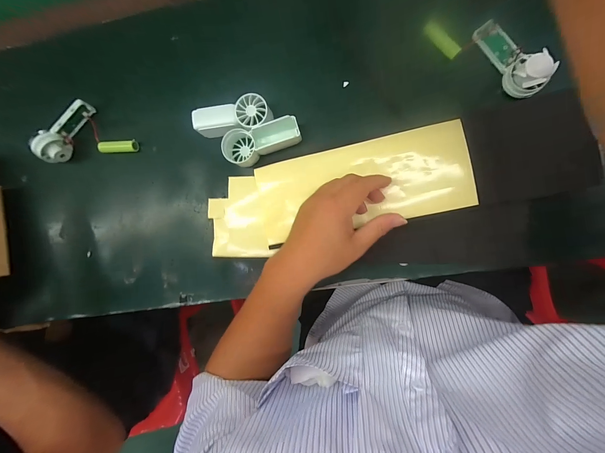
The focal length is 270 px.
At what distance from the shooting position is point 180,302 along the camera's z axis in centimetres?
36.4

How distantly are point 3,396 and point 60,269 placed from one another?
0.16 metres

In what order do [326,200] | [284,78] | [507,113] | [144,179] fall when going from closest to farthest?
[326,200] → [507,113] → [144,179] → [284,78]

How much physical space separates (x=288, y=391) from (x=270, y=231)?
0.18 meters

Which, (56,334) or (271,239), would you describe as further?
(56,334)

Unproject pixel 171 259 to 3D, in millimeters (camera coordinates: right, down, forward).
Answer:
(-179, 45, 370)

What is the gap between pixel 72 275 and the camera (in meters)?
0.39

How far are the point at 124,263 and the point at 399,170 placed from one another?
38.7 cm

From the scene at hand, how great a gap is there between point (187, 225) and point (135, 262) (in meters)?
0.09

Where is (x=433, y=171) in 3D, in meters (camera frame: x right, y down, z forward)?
(0.152, -0.064, 0.314)

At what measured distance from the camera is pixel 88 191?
386 mm

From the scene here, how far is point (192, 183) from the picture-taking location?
0.36m

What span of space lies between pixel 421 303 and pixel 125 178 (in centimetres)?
43.1

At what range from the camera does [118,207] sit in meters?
0.38

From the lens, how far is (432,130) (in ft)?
1.03

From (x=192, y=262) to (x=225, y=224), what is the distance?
0.07m

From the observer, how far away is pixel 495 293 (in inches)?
17.66

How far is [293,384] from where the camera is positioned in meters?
0.28

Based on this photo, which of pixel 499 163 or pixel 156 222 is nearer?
pixel 499 163

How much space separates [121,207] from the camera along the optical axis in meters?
0.38

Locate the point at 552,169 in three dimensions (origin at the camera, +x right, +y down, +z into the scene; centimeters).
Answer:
(26.6, -6.0, 28.7)

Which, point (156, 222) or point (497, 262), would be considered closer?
point (497, 262)

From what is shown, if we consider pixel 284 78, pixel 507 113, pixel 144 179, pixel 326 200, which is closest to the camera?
pixel 326 200
